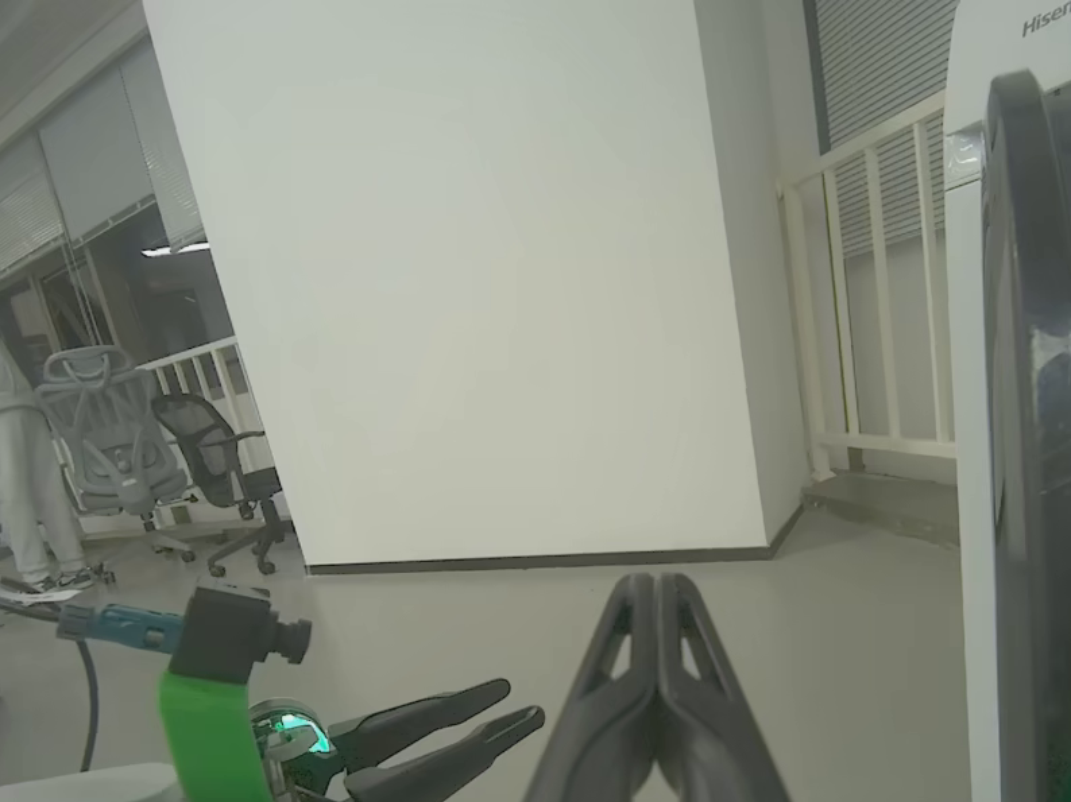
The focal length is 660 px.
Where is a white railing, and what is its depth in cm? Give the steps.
Position in the image: (826, 325)
Edges: (861, 135), (871, 449)
Size in the image = √((871 − 861)² + (449 − 135)²) = 314 px
Actual size ≈ 77.7 cm
Distance = focal length × actual size / size in the image = 660 × 77.7 / 314 = 163.3 cm
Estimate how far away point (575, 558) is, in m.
1.980
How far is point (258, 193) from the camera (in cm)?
193.1
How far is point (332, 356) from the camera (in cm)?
203.2
